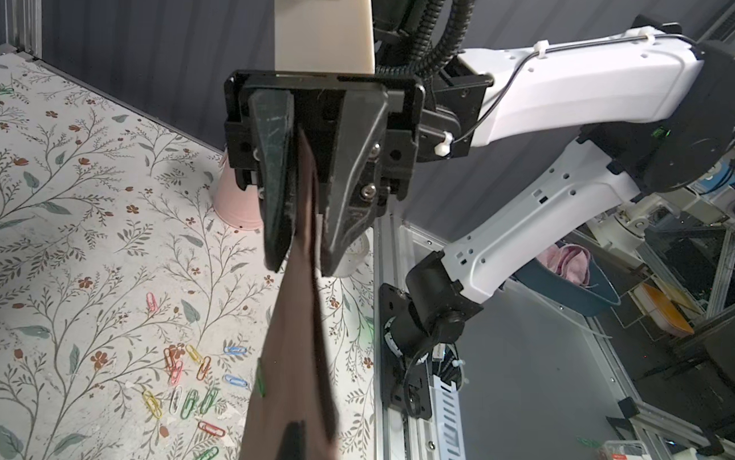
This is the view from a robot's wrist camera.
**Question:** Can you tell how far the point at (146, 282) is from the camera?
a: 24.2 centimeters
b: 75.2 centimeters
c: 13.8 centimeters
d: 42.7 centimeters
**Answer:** d

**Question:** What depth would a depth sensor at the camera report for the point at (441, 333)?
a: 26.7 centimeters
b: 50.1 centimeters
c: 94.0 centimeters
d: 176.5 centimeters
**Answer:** b

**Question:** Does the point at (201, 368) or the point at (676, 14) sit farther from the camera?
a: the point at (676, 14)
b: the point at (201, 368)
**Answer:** a

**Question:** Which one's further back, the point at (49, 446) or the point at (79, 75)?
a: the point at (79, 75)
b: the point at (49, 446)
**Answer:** a

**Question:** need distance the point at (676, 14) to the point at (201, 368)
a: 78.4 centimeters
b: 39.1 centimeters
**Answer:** a

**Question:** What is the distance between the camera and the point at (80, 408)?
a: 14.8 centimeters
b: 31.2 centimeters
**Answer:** b

